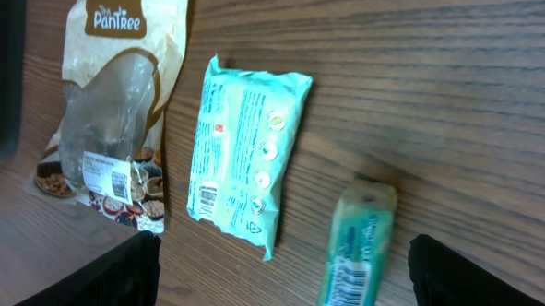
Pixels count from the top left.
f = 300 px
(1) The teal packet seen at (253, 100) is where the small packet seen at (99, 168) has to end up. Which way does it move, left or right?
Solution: right
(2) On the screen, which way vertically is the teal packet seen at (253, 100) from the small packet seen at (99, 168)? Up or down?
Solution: up
